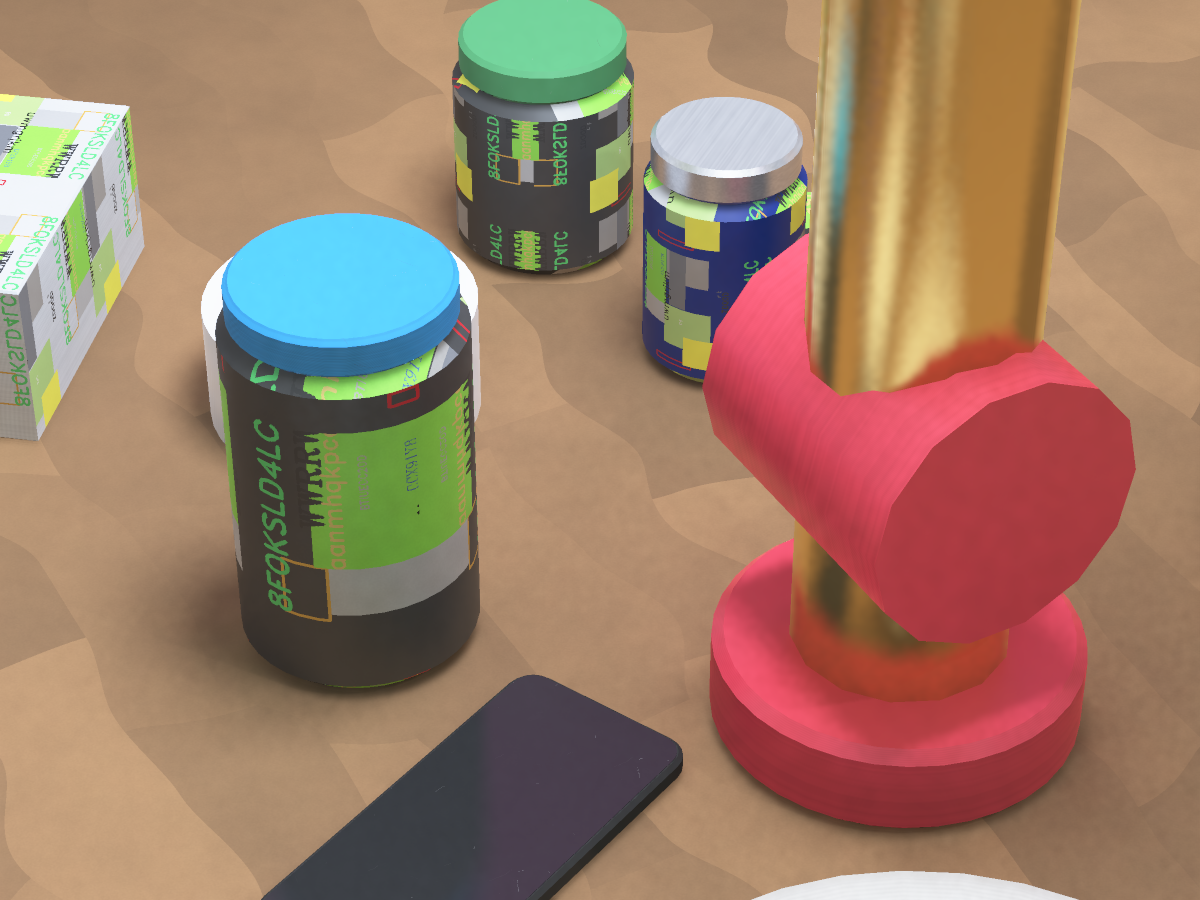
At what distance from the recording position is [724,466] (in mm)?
1156

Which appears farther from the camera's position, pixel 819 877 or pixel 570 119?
pixel 570 119

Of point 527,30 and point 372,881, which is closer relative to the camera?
point 372,881

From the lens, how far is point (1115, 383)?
1199mm

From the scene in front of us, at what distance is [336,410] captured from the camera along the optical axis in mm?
976

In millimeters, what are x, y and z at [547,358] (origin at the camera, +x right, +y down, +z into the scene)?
(-21, -36, 1213)

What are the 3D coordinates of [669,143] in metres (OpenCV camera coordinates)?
(0.026, -0.116, 1.153)

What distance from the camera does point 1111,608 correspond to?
42.88 inches

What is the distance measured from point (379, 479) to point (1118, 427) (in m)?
0.239

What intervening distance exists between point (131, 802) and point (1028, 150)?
0.369 m

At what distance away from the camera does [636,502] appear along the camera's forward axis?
1.138m

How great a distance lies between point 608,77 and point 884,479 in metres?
0.349

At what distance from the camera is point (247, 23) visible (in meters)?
1.429

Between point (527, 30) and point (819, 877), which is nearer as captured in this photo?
point (819, 877)

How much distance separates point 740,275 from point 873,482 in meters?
0.257

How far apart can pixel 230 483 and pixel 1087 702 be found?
0.994ft

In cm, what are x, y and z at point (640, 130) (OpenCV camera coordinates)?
(1.8, -14.2, 135.2)

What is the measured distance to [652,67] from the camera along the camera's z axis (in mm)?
1396

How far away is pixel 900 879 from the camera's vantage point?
95.4 cm

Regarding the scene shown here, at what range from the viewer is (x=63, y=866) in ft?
3.235

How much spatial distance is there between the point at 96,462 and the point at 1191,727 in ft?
1.379
